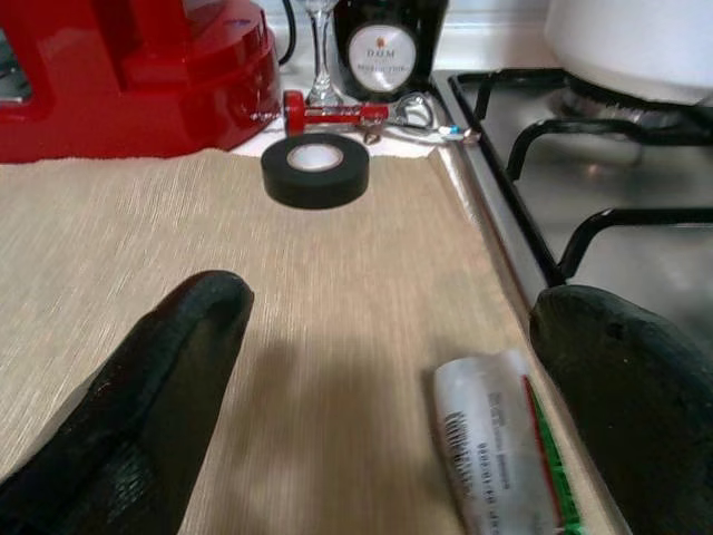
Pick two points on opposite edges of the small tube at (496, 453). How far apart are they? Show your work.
True size ~ 3.4 cm
Edges: (447, 470), (553, 436)
Size in the image = sqrt((553 - 447)**2 + (470 - 436)**2) = 111 px
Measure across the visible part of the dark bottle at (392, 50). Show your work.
True size ~ 8.1 cm
Edges: (338, 50), (435, 50)
Size in the image = 435 - 338 = 97 px
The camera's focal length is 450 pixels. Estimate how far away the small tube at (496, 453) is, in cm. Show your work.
Distance from the camera = focal length * true size / size in the image = 450 * 3.4 / 111 = 13.8 cm
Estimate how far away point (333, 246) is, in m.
0.243
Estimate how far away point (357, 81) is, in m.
0.358
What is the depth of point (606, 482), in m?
0.080
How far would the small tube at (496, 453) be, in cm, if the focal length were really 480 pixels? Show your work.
Distance from the camera = focal length * true size / size in the image = 480 * 3.4 / 111 = 14.7 cm
